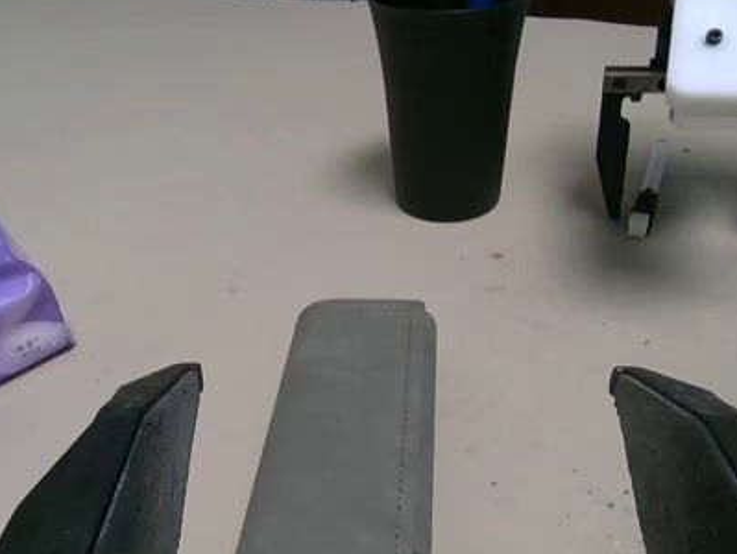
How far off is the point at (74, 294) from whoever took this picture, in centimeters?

36.0 cm.

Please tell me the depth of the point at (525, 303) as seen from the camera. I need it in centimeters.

33.5 cm.

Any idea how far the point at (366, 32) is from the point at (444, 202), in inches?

14.8 in.

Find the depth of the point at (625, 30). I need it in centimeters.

66.2 cm.

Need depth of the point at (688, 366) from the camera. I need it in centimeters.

29.5 cm.

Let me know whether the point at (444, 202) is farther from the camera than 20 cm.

Yes.

